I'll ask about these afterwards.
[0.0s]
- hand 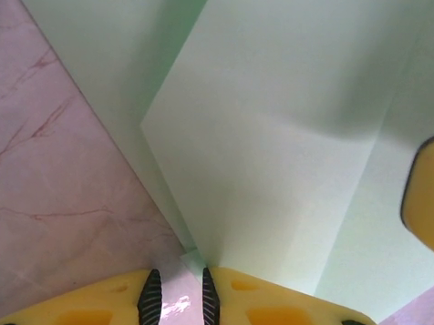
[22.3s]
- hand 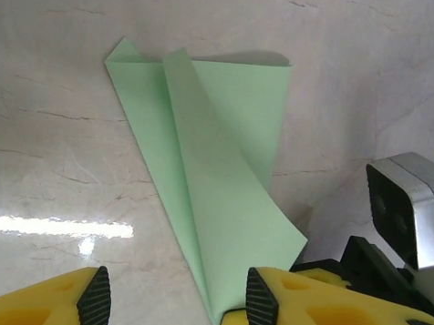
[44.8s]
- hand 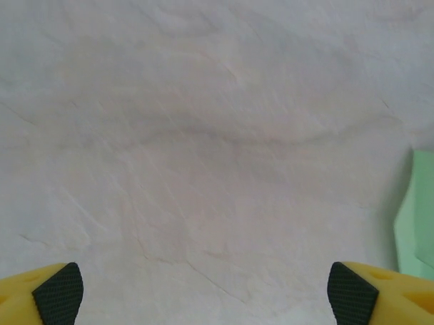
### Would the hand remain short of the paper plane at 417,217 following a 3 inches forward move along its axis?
yes

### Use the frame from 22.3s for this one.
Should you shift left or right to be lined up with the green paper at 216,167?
right

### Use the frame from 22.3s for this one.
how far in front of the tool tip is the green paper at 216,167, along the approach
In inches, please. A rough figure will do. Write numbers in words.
two inches

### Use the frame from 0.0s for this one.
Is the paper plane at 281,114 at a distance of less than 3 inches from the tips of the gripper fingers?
yes

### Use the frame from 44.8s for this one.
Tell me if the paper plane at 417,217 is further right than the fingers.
yes

